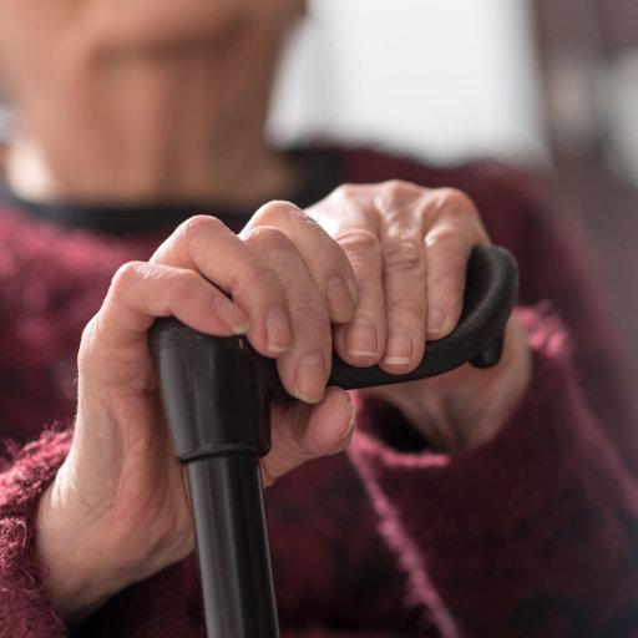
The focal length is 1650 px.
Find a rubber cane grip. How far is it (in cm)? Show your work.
Position in the image: (439, 353)
Edge pixels: (152, 350), (511, 310)
Span in the image = sqrt((511 - 152)^2 + (350 - 310)^2) = 361 px
True span ≈ 11.5 cm
Depth = focal length * true span / span in the image = 1650 * 11.5 / 361 = 52.6 cm
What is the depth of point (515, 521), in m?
0.681
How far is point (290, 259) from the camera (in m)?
0.515
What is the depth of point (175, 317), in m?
0.490
